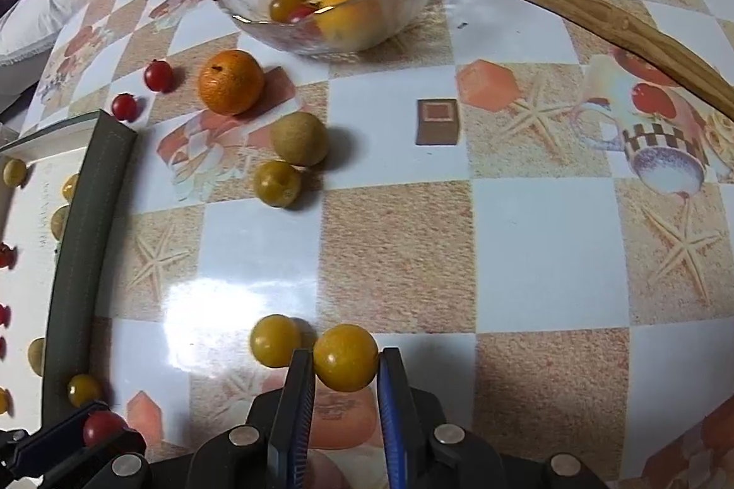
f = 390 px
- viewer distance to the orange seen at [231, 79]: 17.5 cm
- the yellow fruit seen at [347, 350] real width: 1.9 cm
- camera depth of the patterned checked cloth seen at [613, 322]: 12.6 cm
